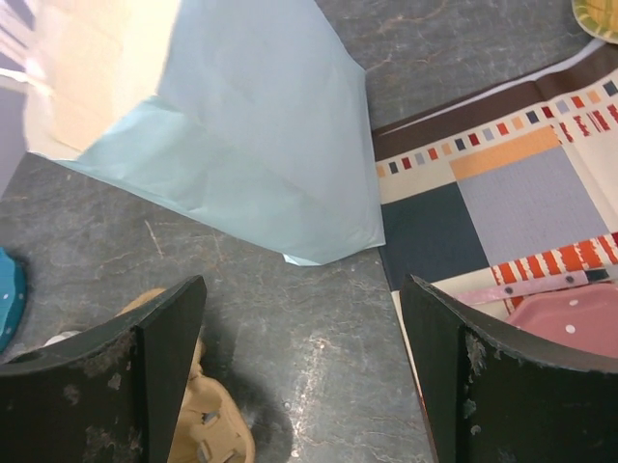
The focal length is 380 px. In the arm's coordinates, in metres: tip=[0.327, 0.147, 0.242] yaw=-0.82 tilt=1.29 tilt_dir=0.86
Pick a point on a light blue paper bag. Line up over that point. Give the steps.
Light blue paper bag: pixel (249, 142)
Going straight down, the gripper lands at: (391, 345)
Offset right in the image ~ -0.031 m
Offset up in the image ~ 0.080 m
Image right, in the arm's axes = (cos(yaw), sin(yaw)) = (cos(-0.82), sin(-0.82)) = (0.682, -0.731)
Image up, in the arm's axes = (-sin(yaw), cos(yaw)) = (0.731, 0.682)
Move = offset right * image right + offset up * image up = -0.031 * (0.682, -0.731) + 0.080 * (0.731, 0.682) = (0.037, 0.077) m
Goal = tip + move = (0.327, 0.147) + (0.037, 0.077) = (0.364, 0.224) m
Length of the move = sqrt(0.037**2 + 0.077**2) = 0.085 m
Lined up before moving (within 0.02 m)? 0.085 >= 0.02, so no
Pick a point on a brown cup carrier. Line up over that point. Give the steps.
Brown cup carrier: pixel (210, 434)
Going straight down, the gripper lands at: (391, 345)
Offset right in the image ~ -0.186 m
Offset up in the image ~ -0.078 m
Image right, in the arm's axes = (cos(yaw), sin(yaw)) = (cos(-0.82), sin(-0.82)) = (0.682, -0.731)
Image up, in the arm's axes = (-sin(yaw), cos(yaw)) = (0.731, 0.682)
Move = offset right * image right + offset up * image up = -0.186 * (0.682, -0.731) + (-0.078) * (0.731, 0.682) = (-0.184, 0.083) m
Goal = tip + move = (0.327, 0.147) + (-0.184, 0.083) = (0.143, 0.230) m
Length of the move = sqrt((-0.184)**2 + 0.083**2) = 0.202 m
Lined up before moving (within 0.02 m)? 0.202 >= 0.02, so no
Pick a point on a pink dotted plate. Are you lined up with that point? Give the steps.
Pink dotted plate: pixel (577, 317)
Going straight down, the gripper lands at: (391, 345)
Offset right in the image ~ 0.149 m
Offset up in the image ~ 0.013 m
Image right, in the arm's axes = (cos(yaw), sin(yaw)) = (cos(-0.82), sin(-0.82)) = (0.682, -0.731)
Image up, in the arm's axes = (-sin(yaw), cos(yaw)) = (0.731, 0.682)
Move = offset right * image right + offset up * image up = 0.149 * (0.682, -0.731) + 0.013 * (0.731, 0.682) = (0.111, -0.100) m
Goal = tip + move = (0.327, 0.147) + (0.111, -0.100) = (0.438, 0.047) m
Length of the move = sqrt(0.111**2 + (-0.100)**2) = 0.149 m
Lined up (within 0.02 m)? 0.149 >= 0.02, so no
